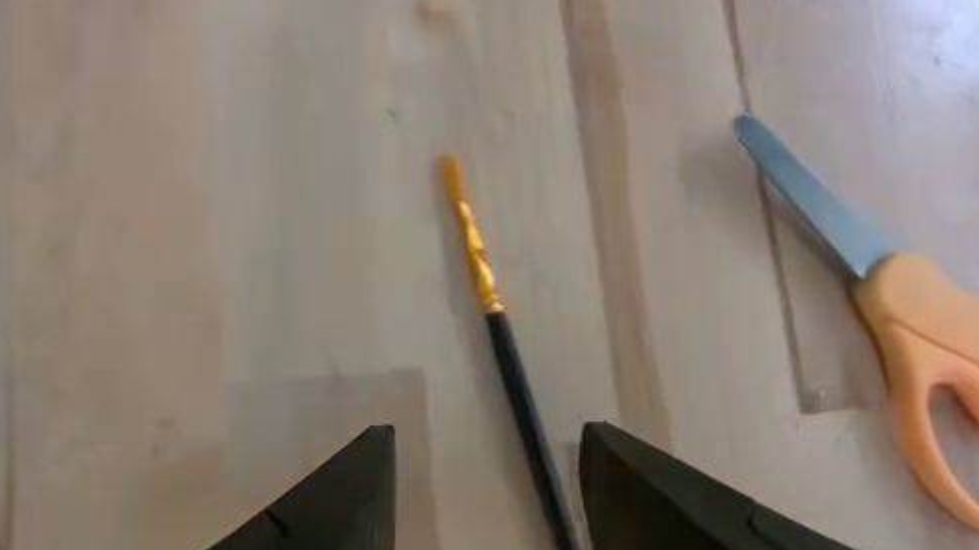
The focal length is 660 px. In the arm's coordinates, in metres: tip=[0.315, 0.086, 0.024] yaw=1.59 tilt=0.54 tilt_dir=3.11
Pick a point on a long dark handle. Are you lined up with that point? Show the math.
Long dark handle: pixel (556, 516)
Where the gripper would land: (483, 459)
Offset right in the picture ≈ 0.016 m
Offset up in the picture ≈ -0.012 m
Picture right, in the arm's axes = (cos(yaw), sin(yaw)) = (cos(1.59), sin(1.59)) = (-0.019, 1.000)
Picture up, in the arm's axes = (-sin(yaw), cos(yaw)) = (-1.000, -0.019)
Move = offset right × picture right + offset up × picture up = 0.016 × (-0.019, 1.000) + (-0.012) × (-1.000, -0.019) = (0.012, 0.016) m
New position = tip + move = (0.315, 0.086) + (0.012, 0.016) = (0.327, 0.102) m
Length of the move = √(0.012² + 0.016²) = 0.02000 m
Lined up (within 0.02 m)? 0.02000 ≥ 0.02, so no
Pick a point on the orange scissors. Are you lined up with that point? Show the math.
Orange scissors: pixel (939, 330)
Where the gripper would land: (483, 459)
Offset right in the picture ≈ 0.106 m
Offset up in the picture ≈ 0.029 m
Picture right, in the arm's axes = (cos(yaw), sin(yaw)) = (cos(1.59), sin(1.59)) = (-0.019, 1.000)
Picture up, in the arm's axes = (-sin(yaw), cos(yaw)) = (-1.000, -0.019)
Move = offset right × picture right + offset up × picture up = 0.106 × (-0.019, 1.000) + 0.029 × (-1.000, -0.019) = (-0.031, 0.105) m
New position = tip + move = (0.315, 0.086) + (-0.031, 0.105) = (0.284, 0.191) m
Length of the move = √((-0.031)² + 0.105²) = 0.109 m
Lined up (within 0.02 m)? 0.109 ≥ 0.02, so no
